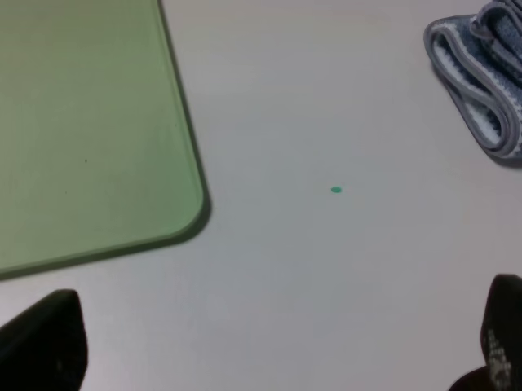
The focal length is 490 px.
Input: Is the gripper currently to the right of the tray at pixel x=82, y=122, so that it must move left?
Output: yes
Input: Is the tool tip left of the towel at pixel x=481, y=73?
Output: yes
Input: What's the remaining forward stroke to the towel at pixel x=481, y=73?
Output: 327 mm
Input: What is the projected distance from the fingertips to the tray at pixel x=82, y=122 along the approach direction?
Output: 307 mm
